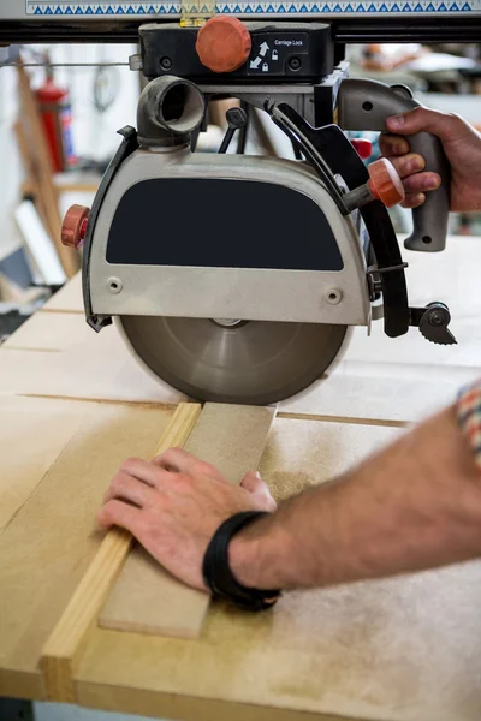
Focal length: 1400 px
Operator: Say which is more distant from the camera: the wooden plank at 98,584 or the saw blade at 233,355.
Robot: The saw blade is deeper.
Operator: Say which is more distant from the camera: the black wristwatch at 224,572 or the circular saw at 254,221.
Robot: The circular saw is deeper.
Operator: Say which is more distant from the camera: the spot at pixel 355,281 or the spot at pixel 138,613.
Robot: The spot at pixel 355,281 is deeper.
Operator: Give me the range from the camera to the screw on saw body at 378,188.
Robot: Depth: 1.43 m.
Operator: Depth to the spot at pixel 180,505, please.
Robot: Roughly 1.31 m.
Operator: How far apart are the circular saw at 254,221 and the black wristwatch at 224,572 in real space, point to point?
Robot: approx 0.40 m
